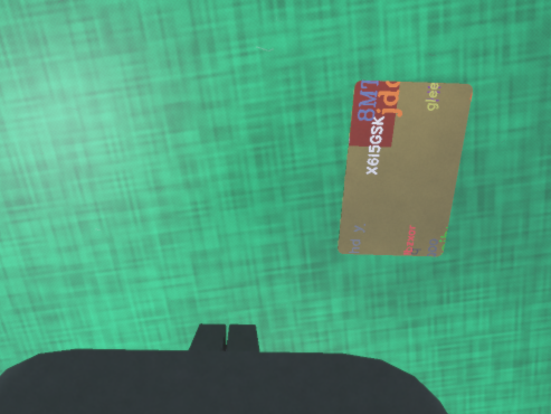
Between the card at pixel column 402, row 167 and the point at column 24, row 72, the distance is 0.180 m.
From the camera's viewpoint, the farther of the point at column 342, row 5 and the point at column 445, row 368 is the point at column 445, row 368.
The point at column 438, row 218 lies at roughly 0.223 m from the camera.
